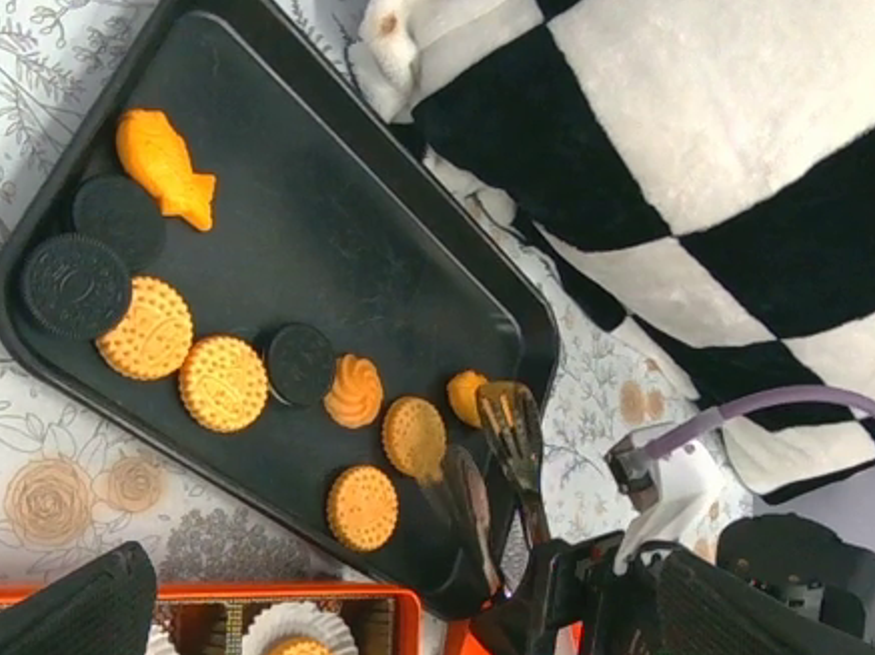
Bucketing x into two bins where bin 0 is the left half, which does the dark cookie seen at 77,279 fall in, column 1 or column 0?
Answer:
Column 0
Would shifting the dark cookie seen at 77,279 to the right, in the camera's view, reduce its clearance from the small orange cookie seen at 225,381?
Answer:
Yes
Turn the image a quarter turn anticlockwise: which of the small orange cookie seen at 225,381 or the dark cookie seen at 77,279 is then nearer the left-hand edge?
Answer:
The dark cookie
